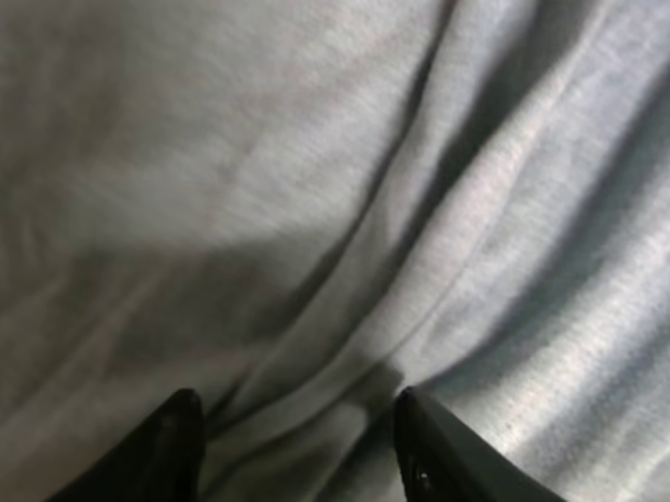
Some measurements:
Fingertips: closer than 3.5 inches to the cloth located at column 293, row 207? Return a boolean.
Answer:
true
